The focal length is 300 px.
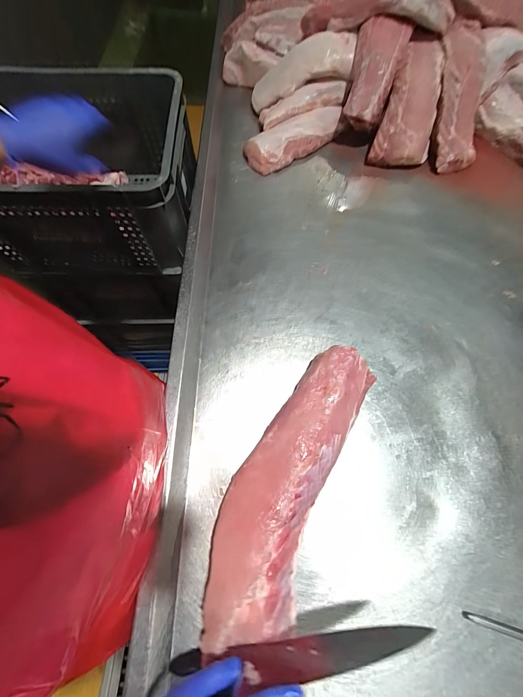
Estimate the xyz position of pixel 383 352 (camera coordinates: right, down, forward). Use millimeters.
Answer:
(236, 8, 583)

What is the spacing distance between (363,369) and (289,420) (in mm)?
165

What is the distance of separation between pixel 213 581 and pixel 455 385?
1.678 feet

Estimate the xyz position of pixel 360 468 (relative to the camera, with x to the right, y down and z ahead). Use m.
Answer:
(0.162, 0.196, 0.493)

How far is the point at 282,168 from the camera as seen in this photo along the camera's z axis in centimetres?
80.0

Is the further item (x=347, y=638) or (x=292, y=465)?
(x=292, y=465)

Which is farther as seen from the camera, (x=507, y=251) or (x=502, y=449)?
(x=507, y=251)

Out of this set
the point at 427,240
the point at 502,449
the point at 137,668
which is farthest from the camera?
the point at 427,240

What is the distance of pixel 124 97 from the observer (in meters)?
0.671

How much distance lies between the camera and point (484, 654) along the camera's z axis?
39.9cm

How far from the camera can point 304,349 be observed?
0.583 m

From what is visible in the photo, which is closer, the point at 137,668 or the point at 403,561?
the point at 137,668

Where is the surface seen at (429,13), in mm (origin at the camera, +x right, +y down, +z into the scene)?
(461, -922, 829)

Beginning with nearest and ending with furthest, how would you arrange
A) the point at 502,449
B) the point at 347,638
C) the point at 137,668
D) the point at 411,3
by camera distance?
the point at 347,638
the point at 137,668
the point at 502,449
the point at 411,3

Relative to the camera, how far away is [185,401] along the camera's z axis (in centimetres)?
52.8

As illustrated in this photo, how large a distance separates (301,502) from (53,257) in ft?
2.476

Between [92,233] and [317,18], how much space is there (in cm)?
81.5

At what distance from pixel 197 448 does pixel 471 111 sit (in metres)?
1.059

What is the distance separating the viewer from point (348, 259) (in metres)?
0.676

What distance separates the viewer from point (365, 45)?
0.775 m

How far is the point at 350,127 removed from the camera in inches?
32.83

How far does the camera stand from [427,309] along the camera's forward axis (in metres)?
0.624

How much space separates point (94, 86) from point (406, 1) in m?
0.808
